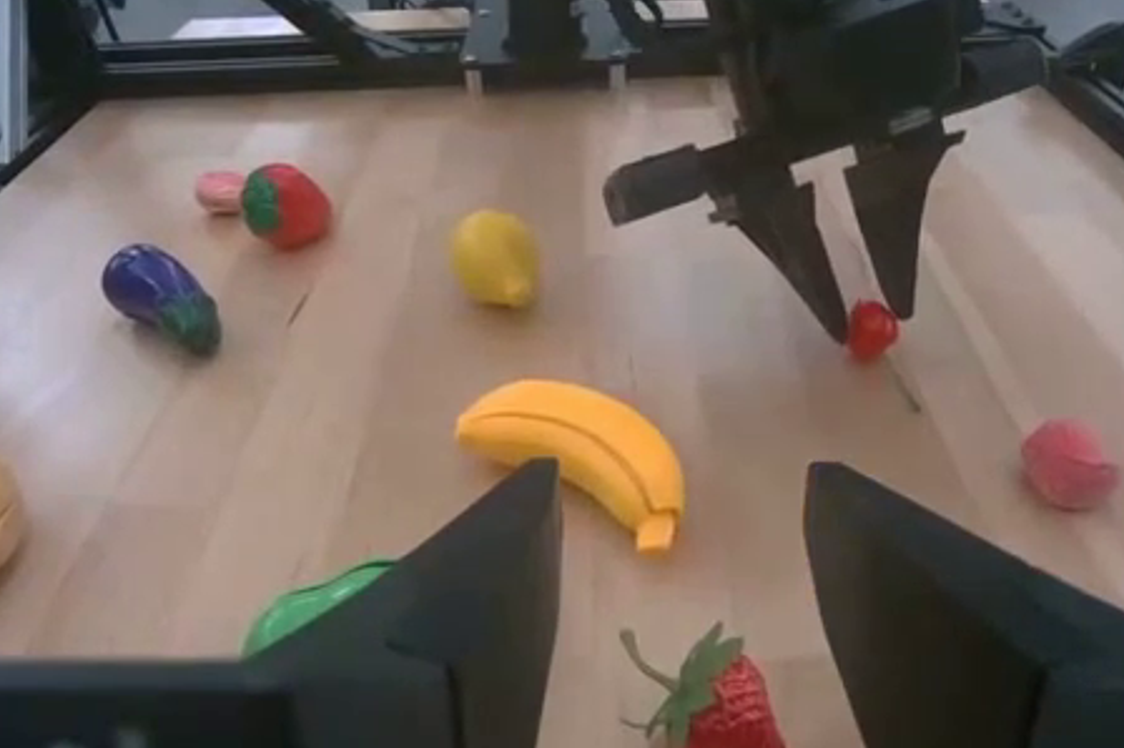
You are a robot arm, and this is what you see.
Question: Quick check: width of the pear at (x=490, y=249) in centimetres? Return JSON.
Answer: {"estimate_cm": 4.1}

Question: i need the depth for the banana at (x=558, y=420)
(Unit: centimetres) Return JSON.
Answer: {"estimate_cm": 30.0}

Question: Give the depth of the pear at (x=490, y=249) relative to the camera. (Unit: centimetres) Return JSON.
Answer: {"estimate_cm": 38.4}

Question: Straight-line distance, the pear at (x=490, y=249) to the red strawberry at (x=718, y=721) in centimetres? Return JSON.
Answer: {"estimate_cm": 24.0}

